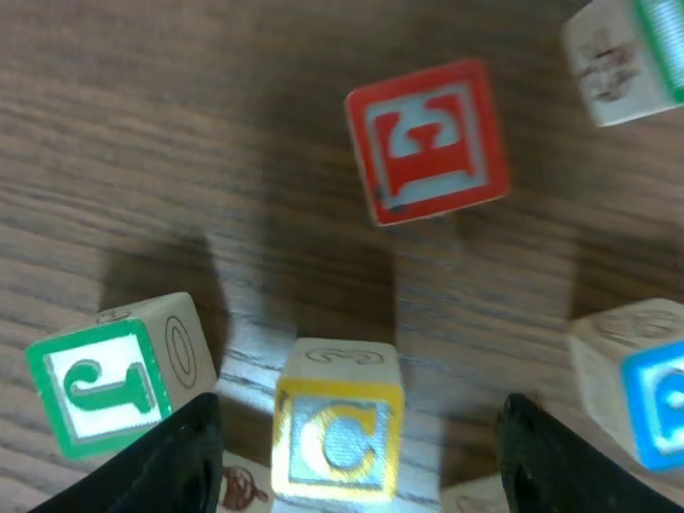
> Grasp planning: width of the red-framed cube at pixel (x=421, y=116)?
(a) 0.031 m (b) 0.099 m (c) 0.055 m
a
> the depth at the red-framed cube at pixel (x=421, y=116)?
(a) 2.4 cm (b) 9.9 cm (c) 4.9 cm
b
